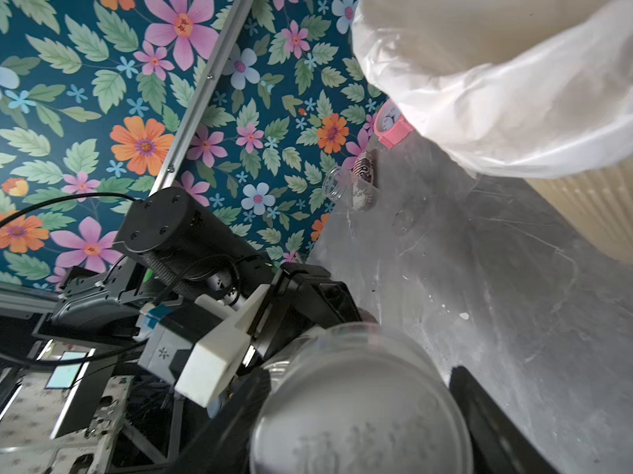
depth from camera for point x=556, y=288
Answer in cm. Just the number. 27.0
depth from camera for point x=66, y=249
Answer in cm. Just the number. 68.5
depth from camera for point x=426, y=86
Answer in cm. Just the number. 9.6
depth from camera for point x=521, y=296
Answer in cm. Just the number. 29.8
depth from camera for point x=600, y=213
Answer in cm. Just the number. 14.2
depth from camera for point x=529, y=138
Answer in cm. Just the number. 8.2
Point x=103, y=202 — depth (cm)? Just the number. 66.6
